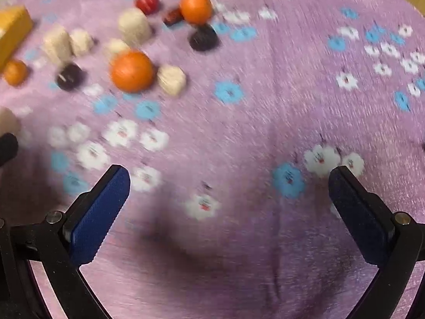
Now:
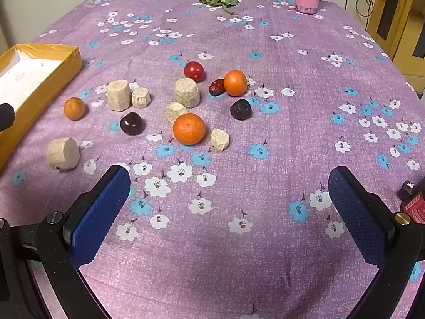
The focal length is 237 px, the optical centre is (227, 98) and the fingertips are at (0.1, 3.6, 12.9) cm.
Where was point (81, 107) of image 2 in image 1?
[21, 69]
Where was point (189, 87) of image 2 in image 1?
[135, 19]
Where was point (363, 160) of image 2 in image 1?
[376, 100]
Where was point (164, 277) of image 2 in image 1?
[106, 282]
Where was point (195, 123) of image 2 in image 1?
[137, 61]
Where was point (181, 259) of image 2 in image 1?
[124, 257]
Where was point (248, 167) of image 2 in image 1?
[212, 115]
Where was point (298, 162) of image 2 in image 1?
[285, 105]
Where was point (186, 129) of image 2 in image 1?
[126, 70]
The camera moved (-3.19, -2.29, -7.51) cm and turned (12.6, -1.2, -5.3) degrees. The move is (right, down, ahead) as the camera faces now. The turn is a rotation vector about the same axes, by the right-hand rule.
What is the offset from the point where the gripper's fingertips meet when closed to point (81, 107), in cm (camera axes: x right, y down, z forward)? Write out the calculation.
In image 1: (21, 69)
Lens distortion: too large to triangulate
Depth ≈ 27.6 cm
Right of the camera ≈ -19.7 cm
Down from the camera ≈ 1.2 cm
Offset = (right, down, depth) − fingertips = (-19.7, 1.2, 27.6) − (0.1, 3.6, 12.9) = (-19.8, -2.4, 14.7) cm
Between the fingers? no
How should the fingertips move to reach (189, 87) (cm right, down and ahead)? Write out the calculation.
In image 1: (135, 19)
Lens distortion: too large to triangulate
Depth ≈ 29.3 cm
Right of the camera = (x − centre x) × depth ÷ focal length = (189 − 227) × 29.3 ÷ 237 = -4.7 cm
Down from the camera = (y − centre y) × depth ÷ focal length = (87 − 98) × 29.3 ÷ 237 = -1.4 cm
Offset = (right, down, depth) − fingertips = (-4.7, -1.4, 29.3) − (0.1, 3.6, 12.9) = (-4.8, -5.0, 16.4) cm
Between the fingers? no
